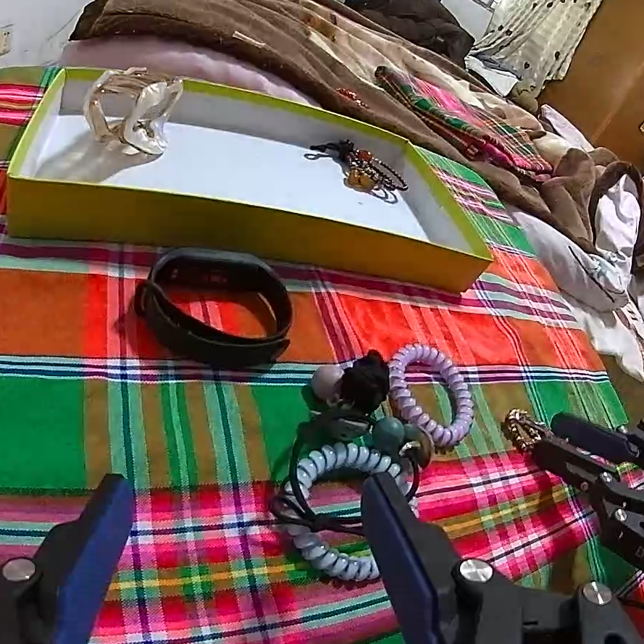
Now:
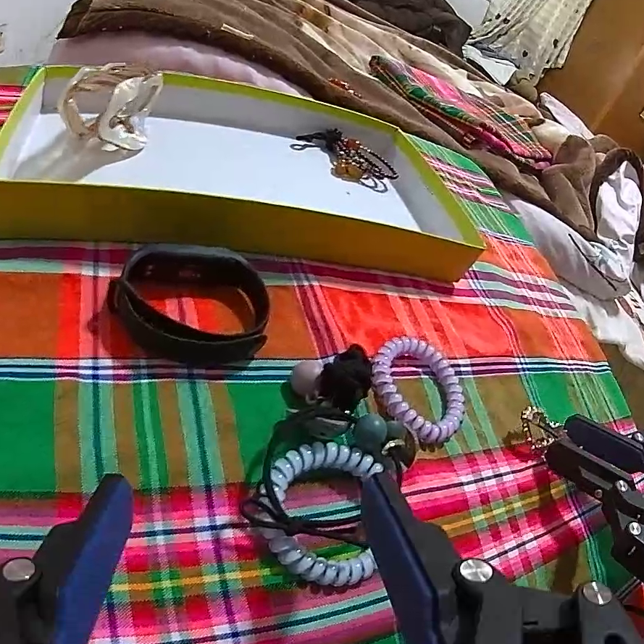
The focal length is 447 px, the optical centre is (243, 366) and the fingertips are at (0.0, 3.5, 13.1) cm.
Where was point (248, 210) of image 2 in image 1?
[269, 217]
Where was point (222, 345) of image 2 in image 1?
[247, 348]
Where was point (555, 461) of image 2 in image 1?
[544, 459]
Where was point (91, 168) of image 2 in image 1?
[113, 170]
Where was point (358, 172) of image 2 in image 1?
[369, 183]
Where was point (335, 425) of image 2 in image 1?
[356, 427]
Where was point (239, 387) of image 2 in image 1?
[262, 390]
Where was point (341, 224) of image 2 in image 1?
[356, 234]
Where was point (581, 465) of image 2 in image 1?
[567, 460]
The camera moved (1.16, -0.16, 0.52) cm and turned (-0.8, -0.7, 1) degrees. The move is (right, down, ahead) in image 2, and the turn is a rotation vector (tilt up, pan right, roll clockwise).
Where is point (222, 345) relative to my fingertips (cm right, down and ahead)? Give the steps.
In image 1: (247, 348)
Lens distortion: small
With the camera's turn undone = (247, 348) rotated by (0.8, 0.7, -1) degrees = (252, 342)
Disparity in x = 252 − 222 = 30 px
Pixels from centre = 252 − 243 = 9 px
Depth = (focal length × move right − pixels from centre × move ahead) ÷ disparity = (447 × 1.16 − 9 × 0.52) ÷ 30 = (518.52 − 4.68) ÷ 30 = 513.84 ÷ 30 = 17.1 cm
Right of the camera = (x − centre x) × depth ÷ focal length = (222 − 243) × 17.1 ÷ 447 = -0.8 cm
Down from the camera = (y − centre y) × depth ÷ focal length = (345 − 366) × 17.1 ÷ 447 = -0.8 cm
From the fingertips = (right, down, depth) − fingertips = (-0.8, -0.8, 17.1) − (0.0, 3.5, 13.1) = (-0.8, -4.3, 4.0) cm
If I closed now, would that point be between the fingertips? no
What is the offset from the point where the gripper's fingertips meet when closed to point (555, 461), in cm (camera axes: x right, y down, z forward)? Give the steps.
In image 1: (544, 459)
Lens distortion: too large to triangulate
Estimated depth ≈ 18.8 cm
Right of the camera ≈ 16.3 cm
Down from the camera ≈ 5.0 cm
From the fingertips = (right, down, depth) − fingertips = (16.3, 5.0, 18.8) − (0.0, 3.5, 13.1) = (16.3, 1.5, 5.7) cm
If I closed now, would that point be between the fingertips? no
